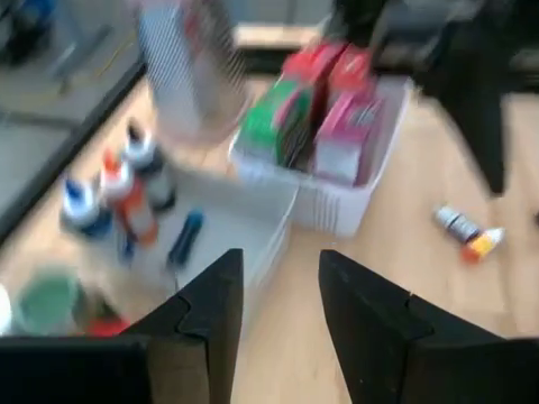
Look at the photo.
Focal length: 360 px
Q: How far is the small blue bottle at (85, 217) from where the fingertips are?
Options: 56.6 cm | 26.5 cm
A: 26.5 cm
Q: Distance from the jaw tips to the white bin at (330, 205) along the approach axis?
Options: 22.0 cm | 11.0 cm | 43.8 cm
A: 22.0 cm
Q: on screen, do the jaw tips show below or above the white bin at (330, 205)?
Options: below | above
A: below
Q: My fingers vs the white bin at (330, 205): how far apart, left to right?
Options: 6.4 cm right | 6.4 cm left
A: 6.4 cm right
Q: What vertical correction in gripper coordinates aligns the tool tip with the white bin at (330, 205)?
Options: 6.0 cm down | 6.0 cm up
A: 6.0 cm down
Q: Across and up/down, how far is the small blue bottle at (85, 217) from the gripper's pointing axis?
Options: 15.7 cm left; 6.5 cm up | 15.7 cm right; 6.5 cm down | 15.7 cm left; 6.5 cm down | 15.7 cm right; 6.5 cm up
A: 15.7 cm left; 6.5 cm down
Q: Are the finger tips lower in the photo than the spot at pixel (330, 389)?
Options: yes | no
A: no
